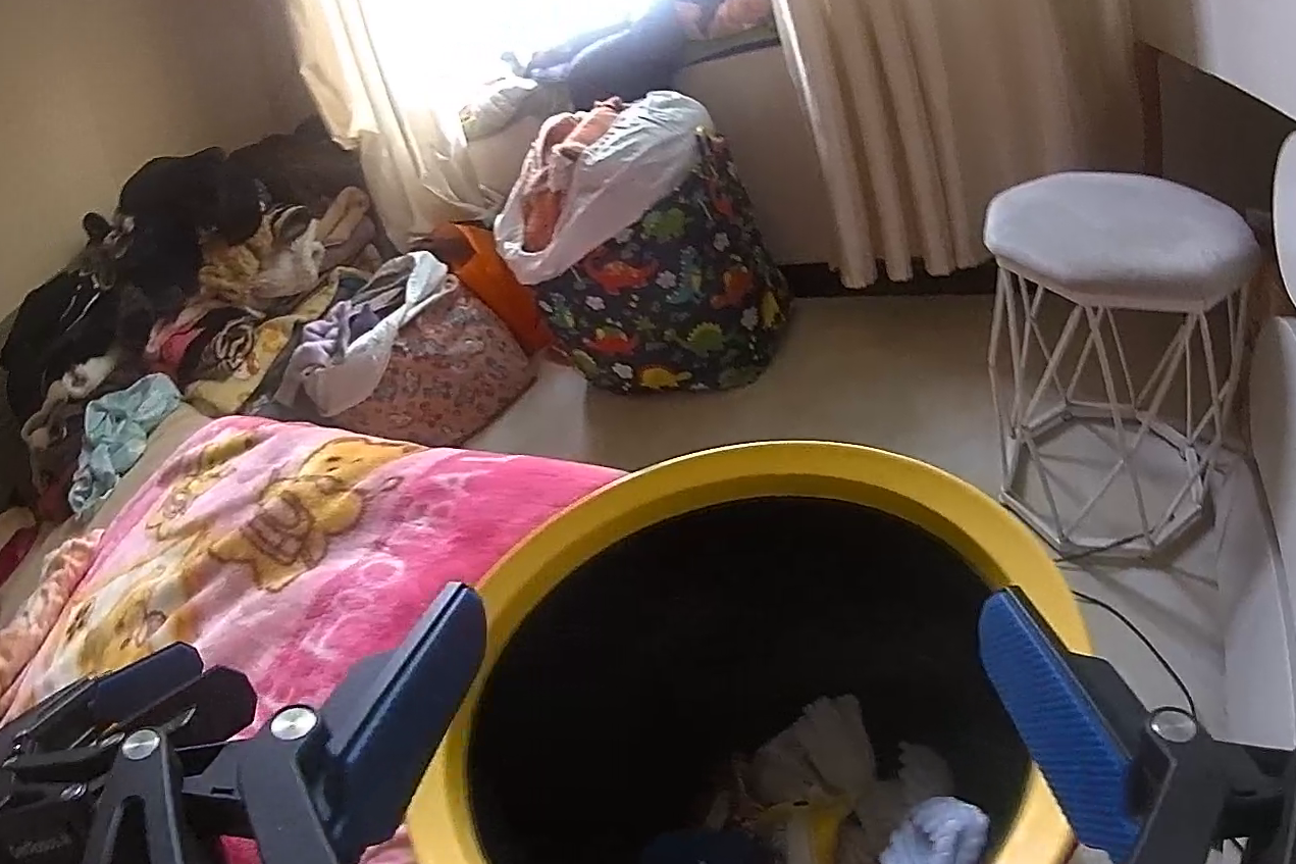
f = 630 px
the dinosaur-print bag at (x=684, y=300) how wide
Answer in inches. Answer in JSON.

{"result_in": 19.9}

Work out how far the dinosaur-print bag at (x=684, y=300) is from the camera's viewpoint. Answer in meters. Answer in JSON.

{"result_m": 1.207}

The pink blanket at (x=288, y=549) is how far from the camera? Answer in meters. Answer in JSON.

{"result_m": 0.402}

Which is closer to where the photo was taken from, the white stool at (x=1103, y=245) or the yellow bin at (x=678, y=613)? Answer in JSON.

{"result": "yellow bin"}

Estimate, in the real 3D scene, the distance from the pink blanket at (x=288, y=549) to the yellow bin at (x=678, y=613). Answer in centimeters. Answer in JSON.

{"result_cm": 33.6}

